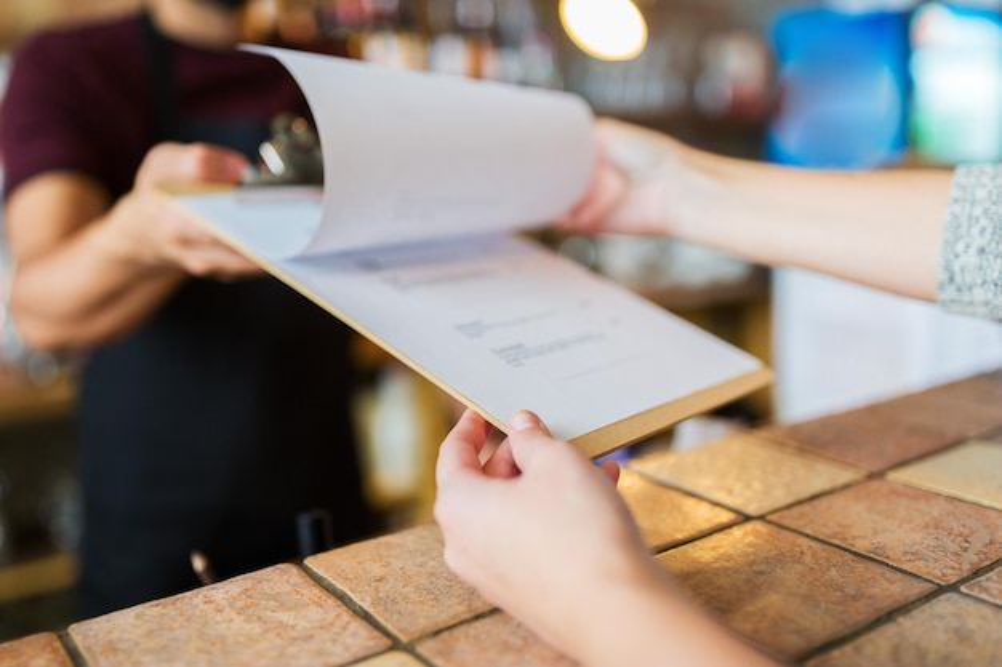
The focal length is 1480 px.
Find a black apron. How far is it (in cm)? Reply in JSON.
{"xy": [213, 423], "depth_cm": 183.2}
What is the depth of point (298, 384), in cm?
188.6
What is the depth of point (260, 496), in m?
1.858
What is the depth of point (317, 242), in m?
1.178
